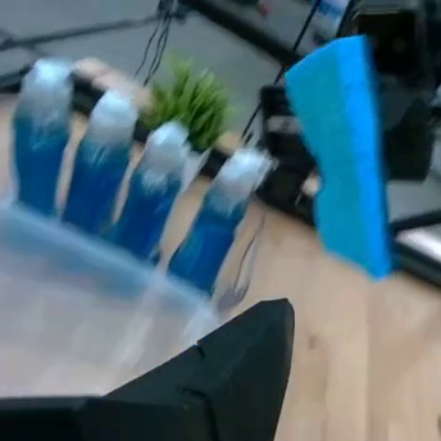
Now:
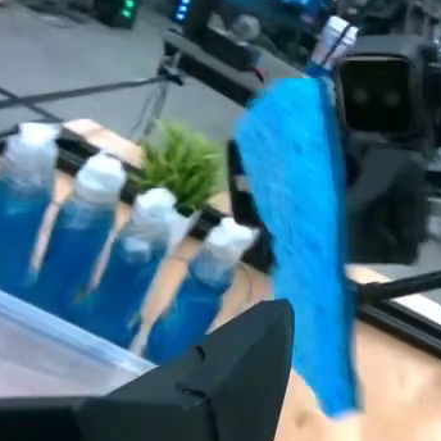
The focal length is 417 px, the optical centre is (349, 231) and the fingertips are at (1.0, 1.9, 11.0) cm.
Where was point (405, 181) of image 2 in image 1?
[414, 116]
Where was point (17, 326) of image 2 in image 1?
[52, 251]
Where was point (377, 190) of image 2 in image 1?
[392, 123]
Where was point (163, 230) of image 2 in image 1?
[177, 165]
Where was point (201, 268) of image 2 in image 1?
[216, 201]
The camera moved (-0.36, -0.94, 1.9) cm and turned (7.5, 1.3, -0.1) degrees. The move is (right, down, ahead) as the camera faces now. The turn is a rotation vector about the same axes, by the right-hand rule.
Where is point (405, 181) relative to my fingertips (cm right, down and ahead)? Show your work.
Same point in image 1: (414, 116)
Lens distortion: small
With the camera's turn undone = (414, 116) rotated by (-7.5, -1.3, 0.1) degrees = (403, 173)
Parallax in y = 173 - 181 = -8 px, too small to triangulate
Estimated depth ≈ 20.4 cm
Right of the camera = (x - centre x) * depth / focal length = (405 - 349) * 20.4 / 417 = 2.7 cm
Down from the camera = (y - centre y) * depth / focal length = (181 - 231) * 20.4 / 417 = -2.4 cm
From the fingertips = (right, down, depth) - fingertips = (2.7, -2.4, 20.4) - (1.0, 1.9, 11.0) = (1.7, -4.3, 9.4) cm
Between the fingers? no
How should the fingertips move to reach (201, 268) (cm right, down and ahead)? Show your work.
Same point in image 1: (216, 201)
Lens distortion: small
With the camera's turn undone = (216, 201) rotated by (-7.5, -1.3, 0.1) degrees = (206, 255)
Parallax in y = 255 - 268 = -13 px
Pixels from centre = 255 - 231 = 24 px
Depth = (focal length * move down - pixels from centre * move ahead) / parallax = (417 * (-0.94) - 24 * 1.9) / (-13) = (-391.98 - 45.6) / (-13) = -437.58 / (-13) = 33.7 cm
Right of the camera = (x - centre x) * depth / focal length = (201 - 349) * 33.7 / 417 = -12.0 cm
Down from the camera = (y - centre y) * depth / focal length = (268 - 231) * 33.7 / 417 = 3.0 cm
From the fingertips = (right, down, depth) - fingertips = (-12.0, 3.0, 33.7) - (1.0, 1.9, 11.0) = (-13.0, 1.1, 22.7) cm
Between the fingers? no
